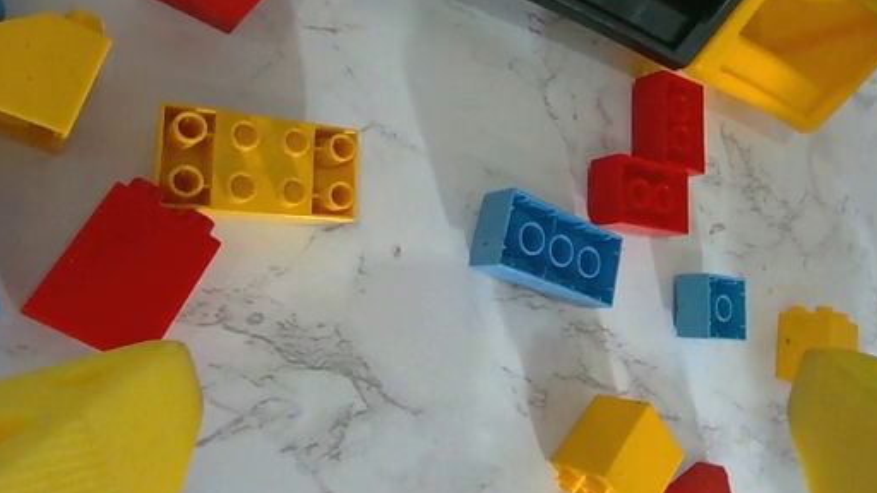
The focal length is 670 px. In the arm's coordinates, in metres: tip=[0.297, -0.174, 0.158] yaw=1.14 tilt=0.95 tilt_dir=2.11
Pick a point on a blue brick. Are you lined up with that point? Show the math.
Blue brick: at (533, 243)
Going straight down, the gripper lands at: (206, 343)
Offset right in the image ≈ 0.117 m
Offset up in the image ≈ 0.038 m
Image right, in the arm's axes = (cos(yaw), sin(yaw)) = (cos(1.14), sin(1.14)) = (0.418, 0.909)
Image up, in the arm's axes = (-sin(yaw), cos(yaw)) = (-0.909, 0.418)
Move = offset right · image right + offset up · image up = 0.117 · (0.418, 0.909) + 0.038 · (-0.909, 0.418) = (0.014, 0.122) m
Target = tip + move = (0.297, -0.174) + (0.014, 0.122) = (0.311, -0.052) m
Distance to move = √(0.014² + 0.122²) = 0.123 m
Lined up (within 0.02 m)? 0.123 ≥ 0.02, so no
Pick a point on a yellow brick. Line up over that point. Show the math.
Yellow brick: at (617, 461)
Going straight down, the gripper lands at: (206, 343)
Offset right in the image ≈ 0.150 m
Offset up in the image ≈ -0.047 m
Image right, in the arm's axes = (cos(yaw), sin(yaw)) = (cos(1.14), sin(1.14)) = (0.418, 0.909)
Image up, in the arm's axes = (-sin(yaw), cos(yaw)) = (-0.909, 0.418)
Move = offset right · image right + offset up · image up = 0.150 · (0.418, 0.909) + (-0.047) · (-0.909, 0.418) = (0.105, 0.117) m
Target = tip + move = (0.297, -0.174) + (0.105, 0.117) = (0.402, -0.057) m
Distance to move = √(0.105² + 0.117²) = 0.157 m
Already lined up (within 0.02 m)? 0.157 ≥ 0.02, so no
